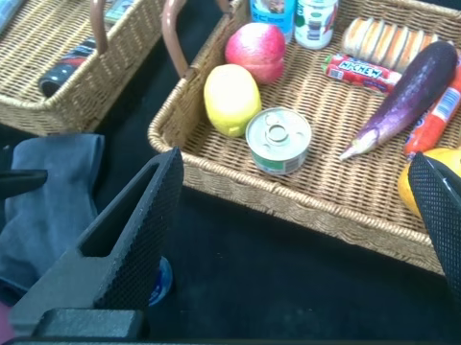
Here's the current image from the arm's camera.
Prompt: With x growing to the right, is centre_x minus the dark grey cloth near (51,212)'s x greater than zero?
Response: yes

Prompt: Pushed sideways the long way to the frame's border, which border does the dark grey cloth near (51,212) hit, left or right?
Response: right

